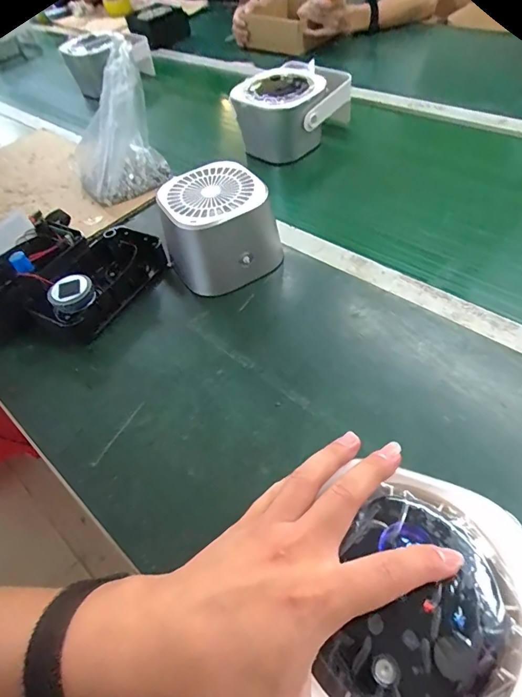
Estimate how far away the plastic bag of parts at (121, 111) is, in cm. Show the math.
Endpoints: (113, 37), (159, 187)
Physical span ~ 24.2 cm
Span in pixels = sqrt((159 - 113)**2 + (187 - 37)**2) = 157 px
Focal length ~ 420 px
Distance from the camera = focal length * physical span / span in pixels = 420 * 24.2 / 157 = 64.7 cm
